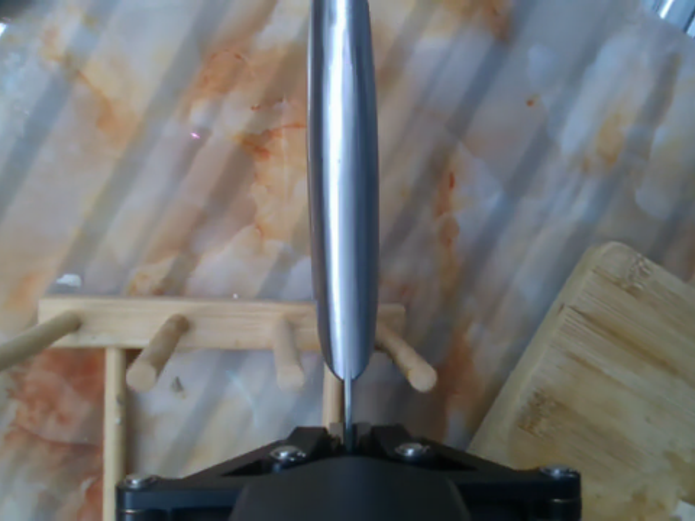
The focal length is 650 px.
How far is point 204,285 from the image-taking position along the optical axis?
261 millimetres

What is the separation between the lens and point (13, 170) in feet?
0.83

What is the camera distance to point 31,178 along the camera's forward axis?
254 mm

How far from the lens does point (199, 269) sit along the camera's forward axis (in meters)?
0.26

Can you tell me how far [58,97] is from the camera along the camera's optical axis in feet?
0.83

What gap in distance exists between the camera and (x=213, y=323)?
0.794 ft

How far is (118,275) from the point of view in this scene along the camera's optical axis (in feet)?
0.85

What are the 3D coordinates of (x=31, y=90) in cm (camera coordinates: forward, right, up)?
(25.2, -12.0, 6.5)

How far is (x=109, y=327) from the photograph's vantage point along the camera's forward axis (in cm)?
23.9

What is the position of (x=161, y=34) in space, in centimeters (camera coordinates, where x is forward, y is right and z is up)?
(25.4, -7.2, 8.7)

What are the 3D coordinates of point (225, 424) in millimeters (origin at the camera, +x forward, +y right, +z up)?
(259, -48, -65)

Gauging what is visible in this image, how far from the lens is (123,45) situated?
253 millimetres
